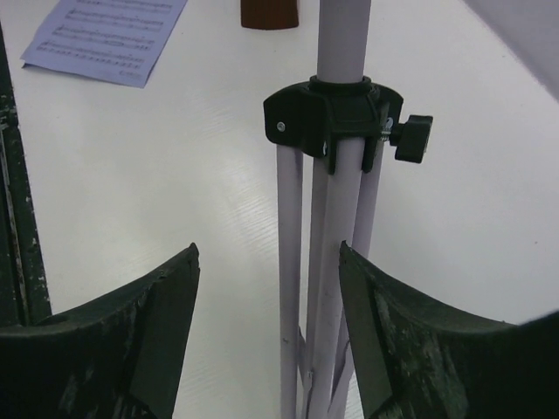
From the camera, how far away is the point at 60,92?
503 millimetres

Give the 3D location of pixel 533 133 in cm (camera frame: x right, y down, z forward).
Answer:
(33.8, -10.5, 45.6)

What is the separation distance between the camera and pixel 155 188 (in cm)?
43.7

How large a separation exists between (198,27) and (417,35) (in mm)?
346

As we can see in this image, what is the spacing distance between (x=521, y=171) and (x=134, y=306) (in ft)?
1.626

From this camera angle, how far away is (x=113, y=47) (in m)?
0.532

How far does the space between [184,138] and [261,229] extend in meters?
0.170

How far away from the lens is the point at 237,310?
375mm

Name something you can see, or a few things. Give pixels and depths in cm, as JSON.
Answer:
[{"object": "small knob", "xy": [412, 139], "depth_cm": 14.1}, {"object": "black collar", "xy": [336, 114], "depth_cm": 13.2}]

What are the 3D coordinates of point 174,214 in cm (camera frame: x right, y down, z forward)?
(-13.3, 0.4, 42.2)

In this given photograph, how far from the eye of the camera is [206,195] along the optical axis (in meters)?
0.431

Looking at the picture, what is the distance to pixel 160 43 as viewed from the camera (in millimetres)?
534

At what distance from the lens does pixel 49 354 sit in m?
0.054

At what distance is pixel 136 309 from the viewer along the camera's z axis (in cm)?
8.7

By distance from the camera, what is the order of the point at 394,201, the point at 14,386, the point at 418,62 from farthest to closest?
the point at 418,62 > the point at 394,201 > the point at 14,386

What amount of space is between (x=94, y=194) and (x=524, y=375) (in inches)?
18.89

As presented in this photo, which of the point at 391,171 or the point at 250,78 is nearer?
the point at 391,171

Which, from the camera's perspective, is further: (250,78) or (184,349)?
(250,78)
